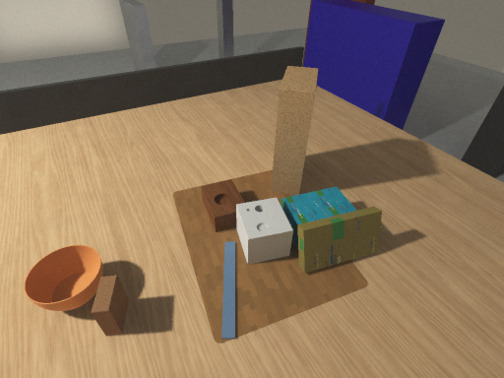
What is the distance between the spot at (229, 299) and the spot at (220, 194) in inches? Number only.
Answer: 9
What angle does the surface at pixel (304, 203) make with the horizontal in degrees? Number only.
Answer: 0
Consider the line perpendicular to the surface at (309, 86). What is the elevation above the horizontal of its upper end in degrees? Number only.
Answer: 90
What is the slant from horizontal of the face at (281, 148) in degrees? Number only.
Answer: 90
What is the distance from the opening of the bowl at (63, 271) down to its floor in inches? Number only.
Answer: 2
